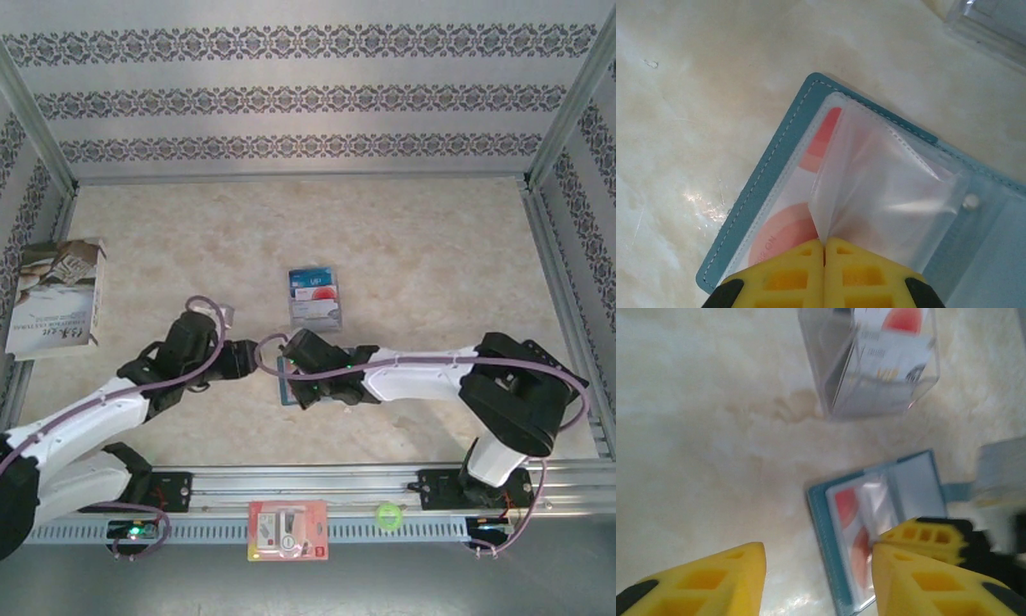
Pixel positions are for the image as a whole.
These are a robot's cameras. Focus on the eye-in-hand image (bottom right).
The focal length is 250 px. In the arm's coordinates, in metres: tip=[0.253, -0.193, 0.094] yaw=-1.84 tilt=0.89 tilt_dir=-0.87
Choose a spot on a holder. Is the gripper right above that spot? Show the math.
Holder: pixel (872, 365)
Going straight down, the gripper lands at: (746, 543)
Offset right in the image ≈ 0.074 m
Offset up in the image ≈ 0.128 m
Image right, in the arm's axes = (cos(yaw), sin(yaw)) = (cos(-1.84), sin(-1.84)) = (-0.266, -0.964)
Image up, in the arm's axes = (-sin(yaw), cos(yaw)) = (0.964, -0.266)
Move = offset right × image right + offset up × image up = 0.074 × (-0.266, -0.964) + 0.128 × (0.964, -0.266) = (0.104, -0.105) m
New position = tip + move = (0.253, -0.193) + (0.104, -0.105) = (0.357, -0.298) m
Length of the move = √(0.104² + (-0.105)²) = 0.148 m
Lined up (within 0.02 m)? 0.148 ≥ 0.02, so no
